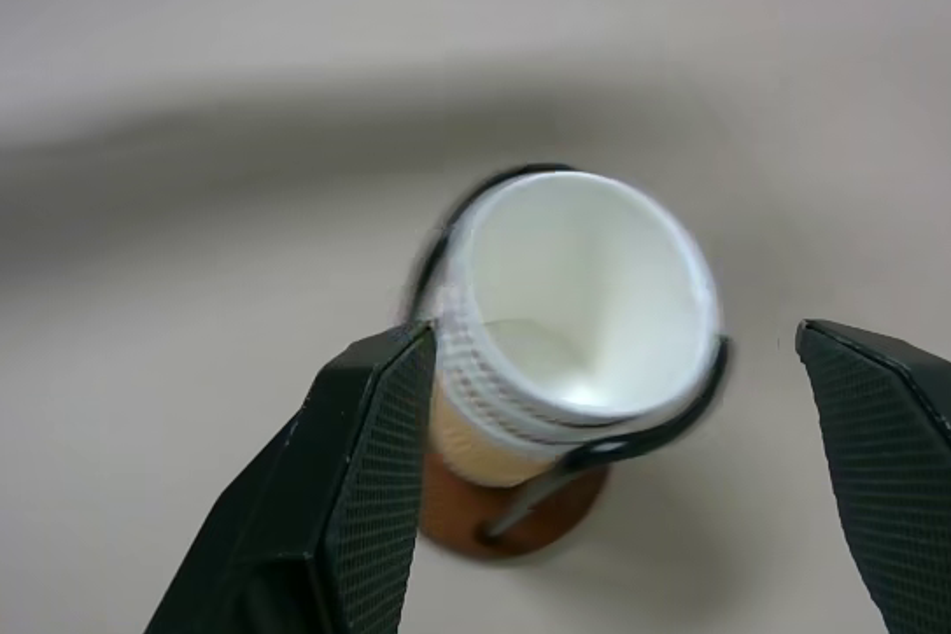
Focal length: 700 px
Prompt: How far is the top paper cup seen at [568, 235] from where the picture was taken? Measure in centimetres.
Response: 22.6 cm

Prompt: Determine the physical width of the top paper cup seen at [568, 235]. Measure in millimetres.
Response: 80 mm

